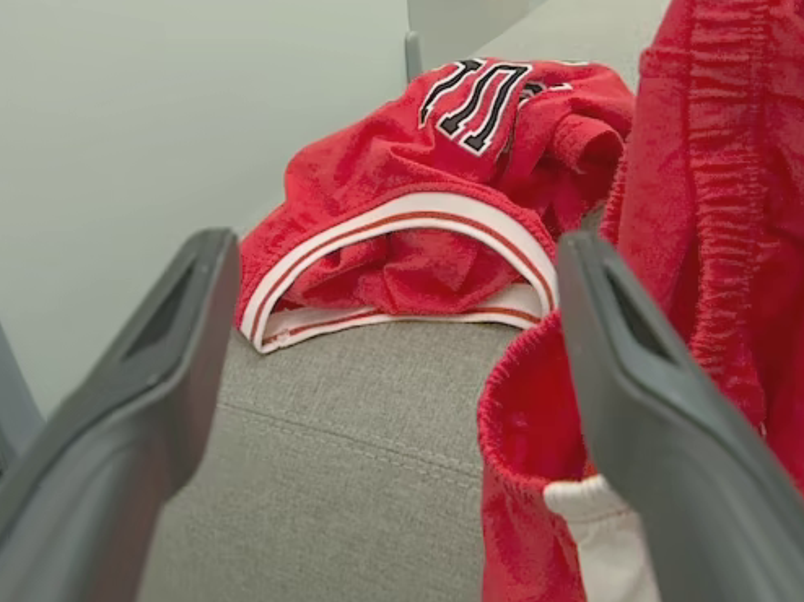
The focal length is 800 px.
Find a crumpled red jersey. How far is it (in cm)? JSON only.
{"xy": [406, 223], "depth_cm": 38.8}
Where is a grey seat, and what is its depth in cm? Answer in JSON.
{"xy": [375, 501], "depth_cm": 35.4}
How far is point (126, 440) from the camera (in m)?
0.07
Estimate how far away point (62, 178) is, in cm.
75.0
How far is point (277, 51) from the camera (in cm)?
104.5
